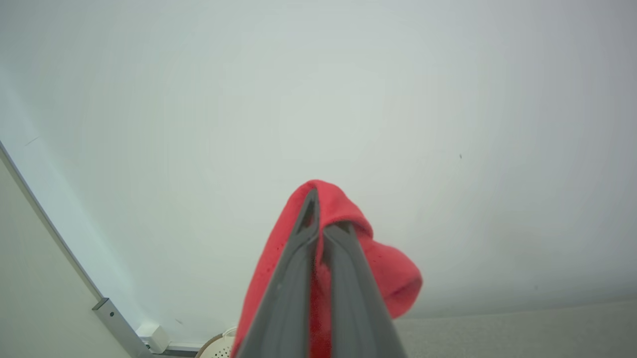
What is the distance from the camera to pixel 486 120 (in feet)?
1.40

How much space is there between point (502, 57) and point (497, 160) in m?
0.17

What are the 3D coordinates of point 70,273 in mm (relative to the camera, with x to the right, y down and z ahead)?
(-695, 230, 641)

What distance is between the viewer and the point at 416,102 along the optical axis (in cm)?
44.0

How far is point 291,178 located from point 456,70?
0.36m

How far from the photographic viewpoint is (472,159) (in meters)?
0.45

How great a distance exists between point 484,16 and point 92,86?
31.67 inches

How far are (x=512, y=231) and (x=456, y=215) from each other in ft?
0.37

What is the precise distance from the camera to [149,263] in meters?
0.71

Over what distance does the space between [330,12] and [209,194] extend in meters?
0.46

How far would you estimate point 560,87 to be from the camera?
0.39 m

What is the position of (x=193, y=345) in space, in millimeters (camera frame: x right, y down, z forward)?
(-403, 485, 748)

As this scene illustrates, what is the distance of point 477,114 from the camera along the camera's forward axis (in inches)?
16.85

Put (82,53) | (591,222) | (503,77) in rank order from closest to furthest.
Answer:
(503,77) → (591,222) → (82,53)

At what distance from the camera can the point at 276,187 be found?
550mm

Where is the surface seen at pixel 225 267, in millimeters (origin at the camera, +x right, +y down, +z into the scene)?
(-260, 208, 659)

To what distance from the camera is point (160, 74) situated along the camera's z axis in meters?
0.50

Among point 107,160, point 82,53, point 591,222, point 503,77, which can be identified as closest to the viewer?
point 503,77

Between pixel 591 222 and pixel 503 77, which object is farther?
pixel 591 222

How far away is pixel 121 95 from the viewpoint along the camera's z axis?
534 mm

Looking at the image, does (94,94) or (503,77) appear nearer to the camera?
(503,77)

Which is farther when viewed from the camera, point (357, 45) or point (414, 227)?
point (414, 227)

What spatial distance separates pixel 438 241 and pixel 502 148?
21.6 centimetres
